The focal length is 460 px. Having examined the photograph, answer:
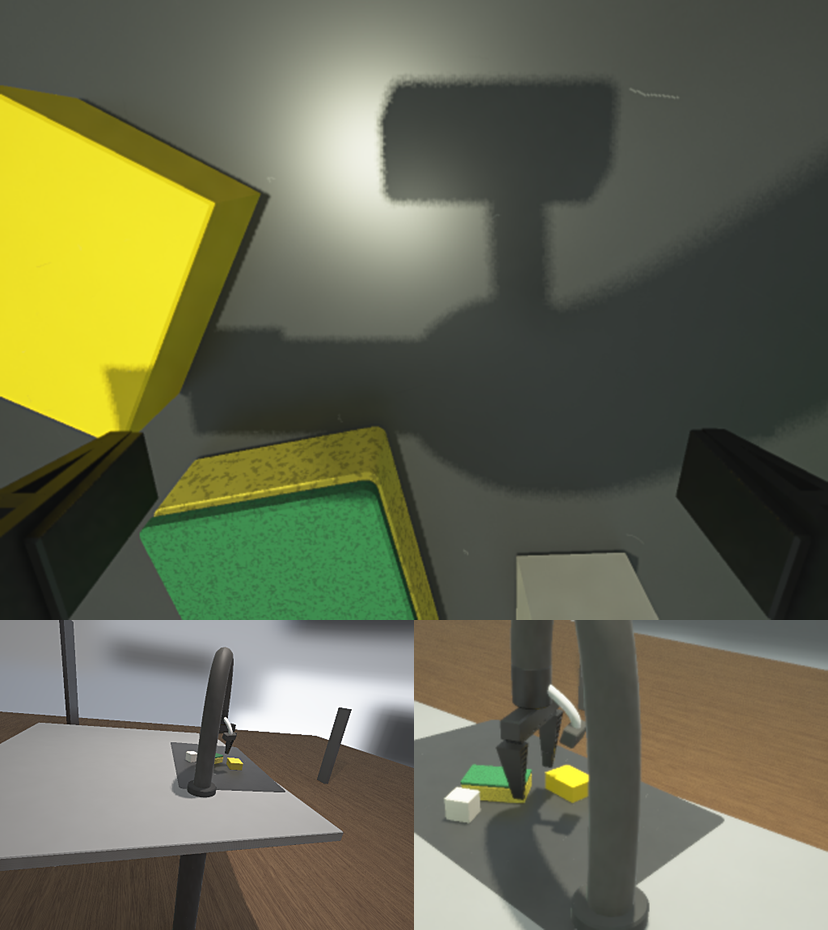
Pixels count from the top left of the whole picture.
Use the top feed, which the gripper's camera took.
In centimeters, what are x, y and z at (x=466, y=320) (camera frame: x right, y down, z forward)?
(1.5, 0.3, 13.3)

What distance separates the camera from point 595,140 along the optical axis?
11.7cm

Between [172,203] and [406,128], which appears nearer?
[172,203]

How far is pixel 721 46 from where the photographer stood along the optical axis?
4.33 inches

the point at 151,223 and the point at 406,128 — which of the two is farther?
the point at 406,128

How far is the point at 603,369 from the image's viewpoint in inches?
5.40

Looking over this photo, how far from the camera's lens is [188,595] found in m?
0.127

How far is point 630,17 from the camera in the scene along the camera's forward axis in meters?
0.109

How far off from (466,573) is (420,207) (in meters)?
0.129

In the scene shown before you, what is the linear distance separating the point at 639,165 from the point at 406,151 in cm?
6.0

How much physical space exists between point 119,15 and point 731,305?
17.6 centimetres

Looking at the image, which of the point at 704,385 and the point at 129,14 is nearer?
the point at 129,14

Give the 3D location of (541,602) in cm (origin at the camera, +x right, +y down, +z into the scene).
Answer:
(3.9, 9.0, 14.2)

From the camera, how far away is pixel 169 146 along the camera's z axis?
0.119 metres

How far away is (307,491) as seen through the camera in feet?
0.394

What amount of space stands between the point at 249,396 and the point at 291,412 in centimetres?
1.4

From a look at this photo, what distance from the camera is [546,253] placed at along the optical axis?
0.127 meters
